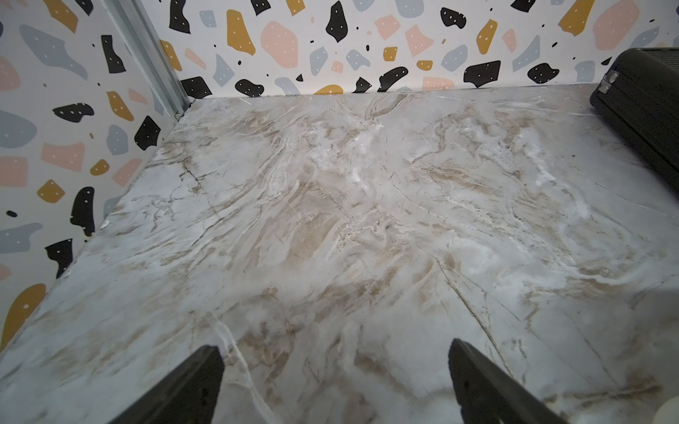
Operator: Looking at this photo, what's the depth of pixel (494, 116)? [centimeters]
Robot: 32.2 centimeters
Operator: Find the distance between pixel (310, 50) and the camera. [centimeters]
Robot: 37.3 centimeters
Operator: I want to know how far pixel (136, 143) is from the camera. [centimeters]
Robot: 36.4 centimeters
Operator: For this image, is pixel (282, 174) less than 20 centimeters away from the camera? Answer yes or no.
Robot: No
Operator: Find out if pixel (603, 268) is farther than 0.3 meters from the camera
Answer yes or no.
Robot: No
